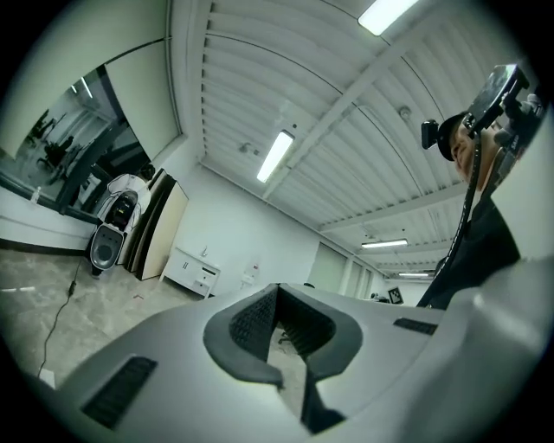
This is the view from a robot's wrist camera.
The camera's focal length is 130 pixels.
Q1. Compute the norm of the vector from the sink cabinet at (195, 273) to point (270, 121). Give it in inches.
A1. 117.4

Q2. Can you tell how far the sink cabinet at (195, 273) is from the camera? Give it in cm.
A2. 222.5

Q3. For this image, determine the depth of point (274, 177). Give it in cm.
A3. 263.3

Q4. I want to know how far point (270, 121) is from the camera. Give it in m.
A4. 1.677

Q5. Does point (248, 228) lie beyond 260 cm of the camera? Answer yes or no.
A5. yes

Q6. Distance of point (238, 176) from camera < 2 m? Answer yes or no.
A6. no

